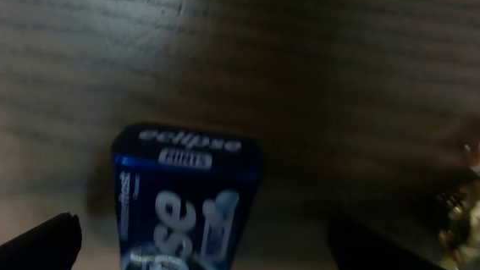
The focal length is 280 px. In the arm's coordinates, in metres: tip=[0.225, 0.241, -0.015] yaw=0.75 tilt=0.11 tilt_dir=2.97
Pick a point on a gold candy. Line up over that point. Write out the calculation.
Gold candy: at (455, 217)
Going straight down, the gripper lands at: (208, 216)
Error right in the picture ~ 0.077 m
Error up in the picture ~ 0.010 m
Picture right, in the arm's axes = (cos(yaw), sin(yaw)) = (cos(0.75), sin(0.75)) = (0.732, 0.682)
Picture up, in the arm's axes = (-sin(yaw), cos(yaw)) = (-0.682, 0.732)
Move = error right * picture right + error up * picture up = 0.077 * (0.732, 0.682) + 0.010 * (-0.682, 0.732) = (0.050, 0.060) m
Target = tip + move = (0.225, 0.241) + (0.050, 0.060) = (0.275, 0.301) m
Length of the move = sqrt(0.050**2 + 0.060**2) = 0.078 m
Lined up before the move (within 0.02 m)? 0.078 >= 0.02, so no
